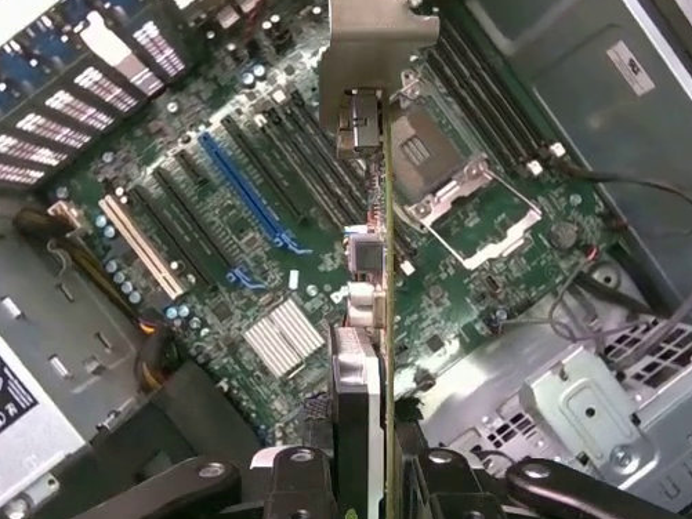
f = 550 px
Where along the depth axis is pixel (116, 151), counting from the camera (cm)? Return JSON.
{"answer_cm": 38.2}
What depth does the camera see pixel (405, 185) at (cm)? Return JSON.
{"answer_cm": 39.4}
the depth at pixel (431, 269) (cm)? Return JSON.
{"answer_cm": 40.1}
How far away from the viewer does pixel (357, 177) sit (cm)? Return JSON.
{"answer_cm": 39.1}
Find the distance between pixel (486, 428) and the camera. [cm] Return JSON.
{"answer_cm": 42.1}
